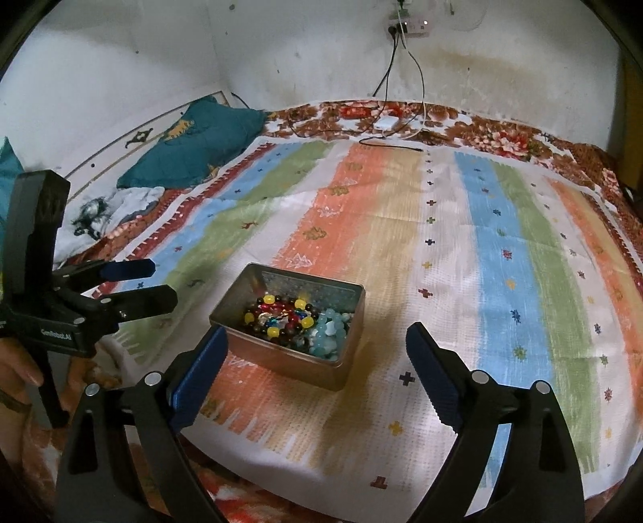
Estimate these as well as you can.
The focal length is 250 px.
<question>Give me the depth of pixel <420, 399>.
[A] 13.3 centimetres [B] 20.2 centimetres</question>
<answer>B</answer>
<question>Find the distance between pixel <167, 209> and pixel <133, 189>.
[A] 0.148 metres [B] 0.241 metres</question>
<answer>B</answer>
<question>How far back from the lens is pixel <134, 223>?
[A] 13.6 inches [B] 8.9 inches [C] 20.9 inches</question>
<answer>C</answer>
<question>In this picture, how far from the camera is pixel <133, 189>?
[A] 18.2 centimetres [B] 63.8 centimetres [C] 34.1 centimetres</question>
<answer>B</answer>
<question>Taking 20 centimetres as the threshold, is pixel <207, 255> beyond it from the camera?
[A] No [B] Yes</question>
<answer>B</answer>
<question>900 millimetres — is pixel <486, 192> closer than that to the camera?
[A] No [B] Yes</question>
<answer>B</answer>
